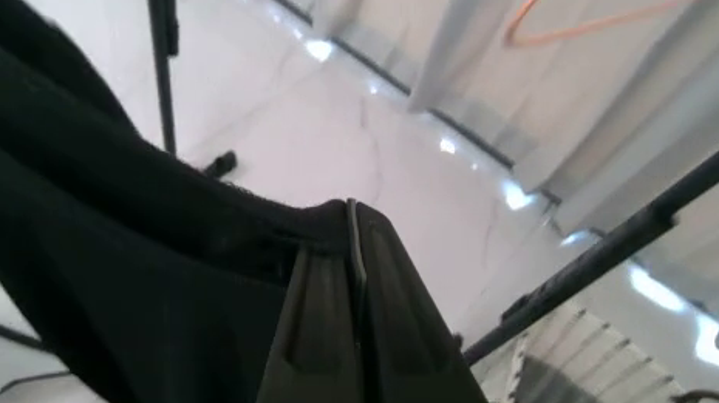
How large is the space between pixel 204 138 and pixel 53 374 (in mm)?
779

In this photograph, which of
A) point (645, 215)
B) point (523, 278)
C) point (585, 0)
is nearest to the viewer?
point (645, 215)

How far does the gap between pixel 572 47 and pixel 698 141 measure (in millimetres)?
339

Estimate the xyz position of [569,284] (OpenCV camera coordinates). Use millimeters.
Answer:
(242, 99, 606)

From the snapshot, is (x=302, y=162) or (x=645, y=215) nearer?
(x=645, y=215)

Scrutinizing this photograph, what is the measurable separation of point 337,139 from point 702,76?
83.5 cm

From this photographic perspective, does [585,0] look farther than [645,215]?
Yes

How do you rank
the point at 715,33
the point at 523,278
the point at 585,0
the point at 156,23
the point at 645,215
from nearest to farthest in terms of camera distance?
the point at 645,215 < the point at 156,23 < the point at 715,33 < the point at 585,0 < the point at 523,278

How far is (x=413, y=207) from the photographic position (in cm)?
138.8

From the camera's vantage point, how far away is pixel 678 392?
0.724m

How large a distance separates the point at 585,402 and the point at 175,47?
0.927 metres

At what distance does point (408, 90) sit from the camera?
160.5 centimetres

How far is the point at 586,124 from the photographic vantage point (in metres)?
1.287

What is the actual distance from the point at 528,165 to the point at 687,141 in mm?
394

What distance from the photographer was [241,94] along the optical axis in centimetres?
147.2

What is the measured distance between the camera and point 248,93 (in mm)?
1481

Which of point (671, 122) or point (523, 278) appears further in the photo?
point (523, 278)

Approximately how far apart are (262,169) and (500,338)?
81.6 cm

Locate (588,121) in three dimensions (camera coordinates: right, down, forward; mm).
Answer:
(545, -190, 1282)

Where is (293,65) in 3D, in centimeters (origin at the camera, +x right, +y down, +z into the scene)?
(-21.3, -42.4, 158.8)

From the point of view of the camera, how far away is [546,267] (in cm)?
138.8

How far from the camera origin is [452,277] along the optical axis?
4.252 feet

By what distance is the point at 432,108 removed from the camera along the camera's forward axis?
157.5 cm
